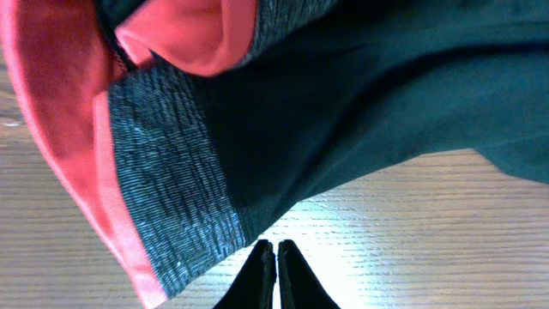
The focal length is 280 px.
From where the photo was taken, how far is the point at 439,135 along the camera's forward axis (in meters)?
0.138

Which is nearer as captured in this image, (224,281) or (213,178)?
(213,178)

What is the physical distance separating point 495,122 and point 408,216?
63mm

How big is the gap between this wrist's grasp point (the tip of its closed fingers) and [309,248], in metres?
0.062

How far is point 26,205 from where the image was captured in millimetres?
144

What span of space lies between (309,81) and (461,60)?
7.2cm

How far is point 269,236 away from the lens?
0.150 m

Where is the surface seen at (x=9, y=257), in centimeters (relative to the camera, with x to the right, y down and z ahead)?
(-14.3, 5.5, 14.9)

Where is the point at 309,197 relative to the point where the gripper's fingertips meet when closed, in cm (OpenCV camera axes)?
(1.8, -1.2, 4.9)

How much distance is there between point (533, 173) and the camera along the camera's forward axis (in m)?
0.144

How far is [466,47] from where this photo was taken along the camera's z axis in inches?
5.11

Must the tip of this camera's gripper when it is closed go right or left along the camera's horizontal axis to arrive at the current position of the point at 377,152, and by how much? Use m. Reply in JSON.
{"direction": "right", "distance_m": 0.051}

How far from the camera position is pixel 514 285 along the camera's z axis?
160 millimetres

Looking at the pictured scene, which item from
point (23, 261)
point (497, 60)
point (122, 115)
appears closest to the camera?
point (122, 115)

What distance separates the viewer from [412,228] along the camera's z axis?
152 mm

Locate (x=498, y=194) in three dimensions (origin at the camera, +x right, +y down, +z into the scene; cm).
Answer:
(12.0, 2.1, 14.9)

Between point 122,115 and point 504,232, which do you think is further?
point 504,232

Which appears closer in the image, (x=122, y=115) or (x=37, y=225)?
(x=122, y=115)

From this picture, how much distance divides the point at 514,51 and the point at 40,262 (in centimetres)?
26.3

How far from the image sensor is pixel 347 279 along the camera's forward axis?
0.157 meters

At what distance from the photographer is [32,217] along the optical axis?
0.475 feet

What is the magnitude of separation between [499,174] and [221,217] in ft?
0.481

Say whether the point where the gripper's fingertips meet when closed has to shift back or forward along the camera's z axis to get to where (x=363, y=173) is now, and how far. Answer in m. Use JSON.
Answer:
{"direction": "forward", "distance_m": 0.046}

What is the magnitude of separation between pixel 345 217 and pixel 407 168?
0.041 metres

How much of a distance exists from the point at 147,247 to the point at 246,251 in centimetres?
6.2

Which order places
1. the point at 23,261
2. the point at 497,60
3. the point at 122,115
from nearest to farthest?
the point at 122,115 < the point at 497,60 < the point at 23,261

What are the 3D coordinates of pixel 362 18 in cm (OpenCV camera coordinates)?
(3.8, -6.1, 12.4)
